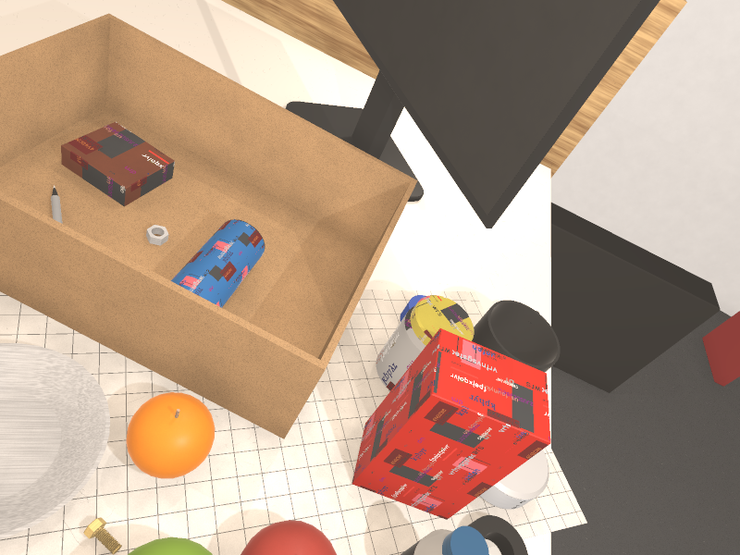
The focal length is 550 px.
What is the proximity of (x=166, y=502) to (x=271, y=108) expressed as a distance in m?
0.423

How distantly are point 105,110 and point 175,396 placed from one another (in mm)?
442

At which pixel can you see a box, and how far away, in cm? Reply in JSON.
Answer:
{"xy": [117, 163], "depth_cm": 60.0}

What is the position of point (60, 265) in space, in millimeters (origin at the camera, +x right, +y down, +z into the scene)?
(-246, -10, 434)

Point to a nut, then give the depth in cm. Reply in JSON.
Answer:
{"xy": [159, 231], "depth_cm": 58.9}

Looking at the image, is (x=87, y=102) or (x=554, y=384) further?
(x=554, y=384)

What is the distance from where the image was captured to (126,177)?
1.939ft

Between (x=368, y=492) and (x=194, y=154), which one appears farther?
(x=194, y=154)

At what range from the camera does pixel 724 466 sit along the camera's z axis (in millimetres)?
2128

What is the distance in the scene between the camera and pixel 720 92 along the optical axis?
2335 millimetres

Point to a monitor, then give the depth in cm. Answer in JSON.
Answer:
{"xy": [478, 82], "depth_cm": 59.5}

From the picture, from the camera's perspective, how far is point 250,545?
1.260 feet

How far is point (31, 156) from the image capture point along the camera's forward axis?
0.597m

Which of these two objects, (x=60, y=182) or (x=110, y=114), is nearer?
(x=60, y=182)

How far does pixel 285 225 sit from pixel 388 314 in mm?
169

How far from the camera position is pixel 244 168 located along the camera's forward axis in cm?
69.2

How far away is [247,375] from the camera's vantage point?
17.72 inches

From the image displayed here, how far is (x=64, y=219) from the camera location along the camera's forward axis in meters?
0.559

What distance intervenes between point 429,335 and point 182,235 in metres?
0.297

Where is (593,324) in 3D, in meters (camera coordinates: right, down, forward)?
(0.796, 0.166, 1.947)
